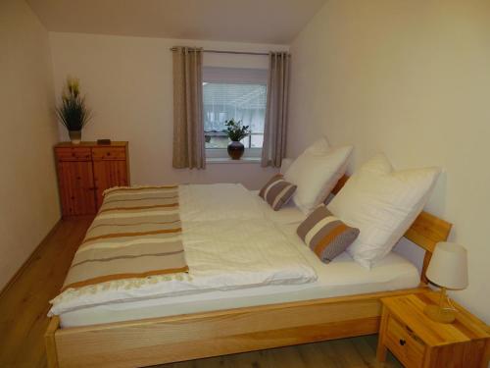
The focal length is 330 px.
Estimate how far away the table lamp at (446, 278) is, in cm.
141.8
